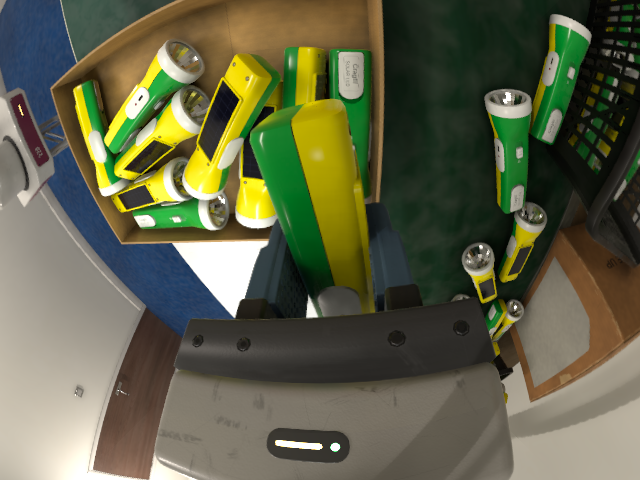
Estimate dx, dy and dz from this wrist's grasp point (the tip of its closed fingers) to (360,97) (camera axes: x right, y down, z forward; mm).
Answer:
(31, -135, 75)

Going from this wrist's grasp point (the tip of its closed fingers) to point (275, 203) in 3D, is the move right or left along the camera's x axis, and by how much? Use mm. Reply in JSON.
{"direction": "left", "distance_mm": 24}

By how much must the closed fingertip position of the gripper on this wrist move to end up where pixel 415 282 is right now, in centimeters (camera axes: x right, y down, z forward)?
(17.8, 8.4, 31.8)

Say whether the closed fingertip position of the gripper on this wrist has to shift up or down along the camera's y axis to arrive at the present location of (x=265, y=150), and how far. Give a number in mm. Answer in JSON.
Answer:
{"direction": "up", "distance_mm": 26}

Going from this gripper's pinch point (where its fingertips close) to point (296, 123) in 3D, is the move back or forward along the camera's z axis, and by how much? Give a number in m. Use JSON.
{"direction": "back", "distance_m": 0.065}

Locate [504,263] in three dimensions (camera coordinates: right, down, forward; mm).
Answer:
(350, 45, 375)

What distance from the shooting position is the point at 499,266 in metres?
0.400

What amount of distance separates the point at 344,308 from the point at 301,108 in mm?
92

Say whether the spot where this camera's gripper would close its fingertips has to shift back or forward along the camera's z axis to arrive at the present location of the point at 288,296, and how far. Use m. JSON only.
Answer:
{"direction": "back", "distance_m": 0.033}

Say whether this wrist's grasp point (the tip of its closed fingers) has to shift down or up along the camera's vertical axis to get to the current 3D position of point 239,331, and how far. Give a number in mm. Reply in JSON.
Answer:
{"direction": "down", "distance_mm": 30}

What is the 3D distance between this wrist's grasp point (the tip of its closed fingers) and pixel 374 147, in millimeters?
154

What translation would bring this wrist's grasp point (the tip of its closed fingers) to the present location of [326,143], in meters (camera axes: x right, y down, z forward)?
(-0.006, -0.027, -0.062)

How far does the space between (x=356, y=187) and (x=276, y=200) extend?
28 millimetres

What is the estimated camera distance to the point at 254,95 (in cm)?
17.1

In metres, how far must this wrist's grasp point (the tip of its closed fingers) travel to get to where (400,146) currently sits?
0.204

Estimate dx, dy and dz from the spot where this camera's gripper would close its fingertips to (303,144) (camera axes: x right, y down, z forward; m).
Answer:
(-0.013, -0.027, -0.062)

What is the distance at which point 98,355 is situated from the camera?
1.461m

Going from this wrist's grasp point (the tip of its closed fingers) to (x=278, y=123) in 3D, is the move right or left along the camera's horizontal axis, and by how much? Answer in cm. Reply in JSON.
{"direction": "left", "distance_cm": 2.0}

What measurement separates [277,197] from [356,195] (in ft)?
0.088

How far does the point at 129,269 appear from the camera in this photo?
1.785 metres
